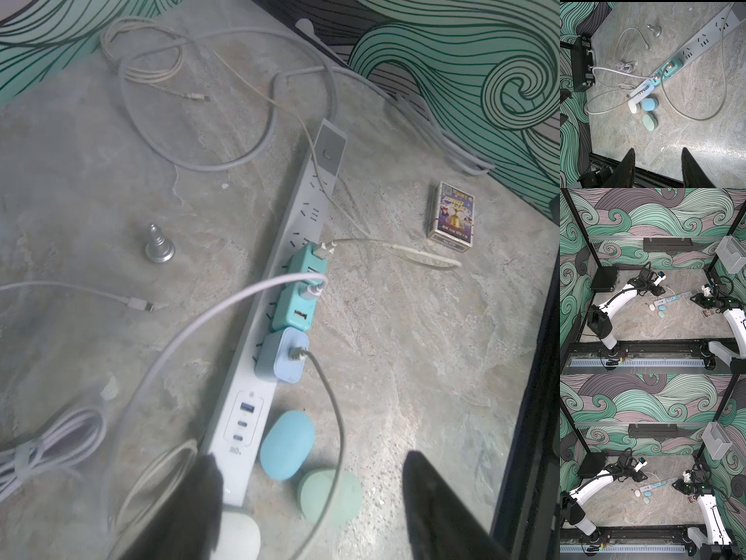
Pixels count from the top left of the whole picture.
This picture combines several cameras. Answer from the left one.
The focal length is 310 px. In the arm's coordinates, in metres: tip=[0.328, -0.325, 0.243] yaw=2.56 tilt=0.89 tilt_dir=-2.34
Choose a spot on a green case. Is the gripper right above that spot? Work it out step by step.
Green case: pixel (328, 494)
Spot straight below the gripper: (258, 440)
Error right in the image ≈ 0.065 m
Error up in the image ≈ -0.042 m
Image right, in the arm's axes = (cos(yaw), sin(yaw)) = (cos(2.56), sin(2.56)) = (-0.836, 0.549)
Image up, in the arm's axes = (-sin(yaw), cos(yaw)) = (-0.549, -0.836)
Move = error right * image right + error up * image up = 0.065 * (-0.836, 0.549) + (-0.042) * (-0.549, -0.836) = (-0.031, 0.071) m
Target = tip + move = (0.328, -0.325) + (-0.031, 0.071) = (0.297, -0.254) m
Length of the move = sqrt((-0.031)^2 + 0.071^2) = 0.077 m
Lined up (within 0.02 m)? 0.077 >= 0.02, so no
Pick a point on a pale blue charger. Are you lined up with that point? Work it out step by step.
Pale blue charger: pixel (280, 354)
Spot straight below the gripper: (258, 440)
Error right in the image ≈ 0.011 m
Error up in the image ≈ 0.063 m
Image right, in the arm's axes = (cos(yaw), sin(yaw)) = (cos(2.56), sin(2.56)) = (-0.836, 0.549)
Image up, in the arm's axes = (-sin(yaw), cos(yaw)) = (-0.549, -0.836)
Move = error right * image right + error up * image up = 0.011 * (-0.836, 0.549) + 0.063 * (-0.549, -0.836) = (-0.044, -0.047) m
Target = tip + move = (0.328, -0.325) + (-0.044, -0.047) = (0.284, -0.372) m
Length of the move = sqrt((-0.044)^2 + (-0.047)^2) = 0.064 m
Lined up (within 0.02 m)? 0.064 >= 0.02, so no
